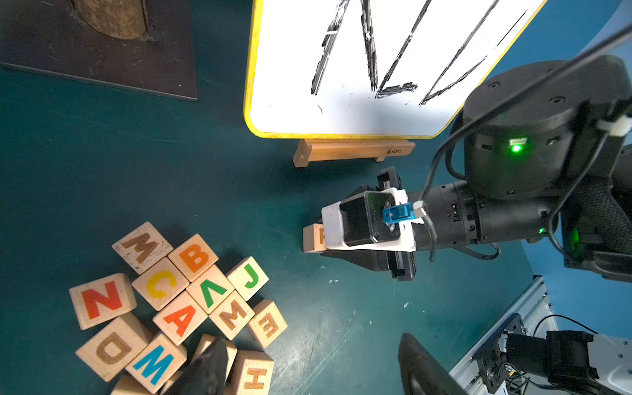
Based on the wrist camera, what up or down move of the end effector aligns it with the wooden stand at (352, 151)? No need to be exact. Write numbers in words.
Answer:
up: three centimetres
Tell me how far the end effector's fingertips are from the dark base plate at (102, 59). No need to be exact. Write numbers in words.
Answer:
thirty centimetres
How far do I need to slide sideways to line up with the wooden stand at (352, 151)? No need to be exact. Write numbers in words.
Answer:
right: five centimetres
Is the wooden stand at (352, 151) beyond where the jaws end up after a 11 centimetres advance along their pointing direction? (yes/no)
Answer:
yes
